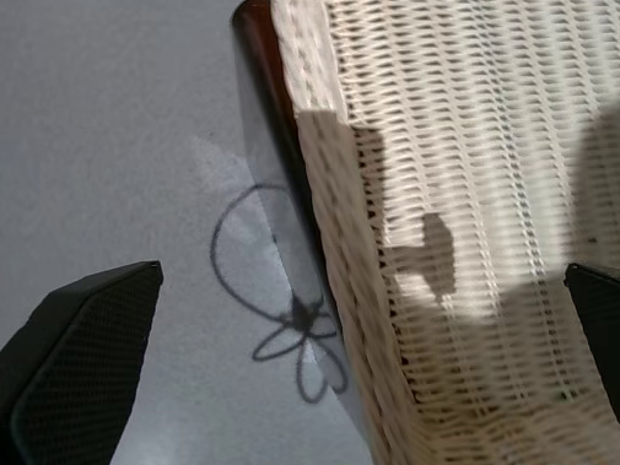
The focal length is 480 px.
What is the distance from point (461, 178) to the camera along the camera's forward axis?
258mm

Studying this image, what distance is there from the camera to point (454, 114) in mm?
258

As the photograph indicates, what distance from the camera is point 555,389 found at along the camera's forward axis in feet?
0.831

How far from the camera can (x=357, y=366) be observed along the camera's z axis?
0.201m

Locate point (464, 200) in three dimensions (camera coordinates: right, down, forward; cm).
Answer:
(8.3, -1.7, 25.7)

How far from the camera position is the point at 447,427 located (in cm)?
24.5

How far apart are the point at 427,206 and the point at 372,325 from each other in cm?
8.3

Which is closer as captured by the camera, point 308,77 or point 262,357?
point 308,77

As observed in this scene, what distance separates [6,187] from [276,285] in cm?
38.1

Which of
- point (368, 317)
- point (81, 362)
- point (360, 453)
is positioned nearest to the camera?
point (81, 362)

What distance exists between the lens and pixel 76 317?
7.9 cm

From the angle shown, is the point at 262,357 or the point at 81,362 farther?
the point at 262,357

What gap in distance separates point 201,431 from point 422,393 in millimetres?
462

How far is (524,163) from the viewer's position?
260 millimetres

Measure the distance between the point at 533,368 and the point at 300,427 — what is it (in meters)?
0.426

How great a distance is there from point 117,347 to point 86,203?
59.4cm

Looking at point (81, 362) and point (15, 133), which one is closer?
point (81, 362)

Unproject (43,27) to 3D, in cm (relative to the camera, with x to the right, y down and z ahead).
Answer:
(-34.8, -26.8, 62.3)

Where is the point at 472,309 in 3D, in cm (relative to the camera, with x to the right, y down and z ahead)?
(8.6, 4.1, 25.5)

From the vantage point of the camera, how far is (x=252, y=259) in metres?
0.614

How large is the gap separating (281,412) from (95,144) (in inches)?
16.65

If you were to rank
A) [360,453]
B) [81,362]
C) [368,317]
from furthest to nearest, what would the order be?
[360,453], [368,317], [81,362]

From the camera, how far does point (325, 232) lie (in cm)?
20.4
